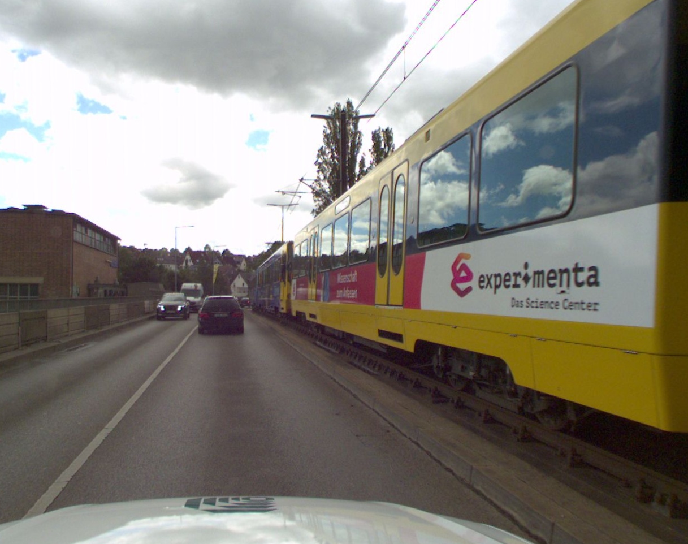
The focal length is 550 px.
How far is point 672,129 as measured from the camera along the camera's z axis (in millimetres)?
4029

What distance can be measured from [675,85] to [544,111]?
0.85m

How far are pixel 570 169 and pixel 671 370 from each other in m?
1.47

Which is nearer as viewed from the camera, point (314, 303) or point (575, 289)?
point (575, 289)

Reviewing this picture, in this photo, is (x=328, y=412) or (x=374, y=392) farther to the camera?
(x=374, y=392)

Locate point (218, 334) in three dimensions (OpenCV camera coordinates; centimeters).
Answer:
(-483, 233, 2012)

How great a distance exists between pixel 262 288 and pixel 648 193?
32.6 metres

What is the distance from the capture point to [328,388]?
9.02 meters

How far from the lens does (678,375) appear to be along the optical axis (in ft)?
13.2

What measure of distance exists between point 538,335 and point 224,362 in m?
8.56

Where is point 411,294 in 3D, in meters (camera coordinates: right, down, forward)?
(0.79, 0.30, 7.53)

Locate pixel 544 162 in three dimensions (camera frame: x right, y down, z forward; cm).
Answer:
(147, -83, 475)

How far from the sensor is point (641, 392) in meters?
3.99

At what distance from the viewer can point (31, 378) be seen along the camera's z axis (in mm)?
9310

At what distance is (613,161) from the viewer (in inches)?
158

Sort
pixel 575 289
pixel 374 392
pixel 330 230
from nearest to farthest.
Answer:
1. pixel 575 289
2. pixel 374 392
3. pixel 330 230

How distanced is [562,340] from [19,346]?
12.1 meters

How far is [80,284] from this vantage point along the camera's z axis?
49.9m

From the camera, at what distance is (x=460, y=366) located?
640 cm

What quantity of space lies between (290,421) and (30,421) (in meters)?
3.22

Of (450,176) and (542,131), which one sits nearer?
(542,131)

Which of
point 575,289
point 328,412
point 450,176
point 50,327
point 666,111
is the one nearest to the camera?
point 666,111

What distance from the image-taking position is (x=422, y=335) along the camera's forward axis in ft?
23.7
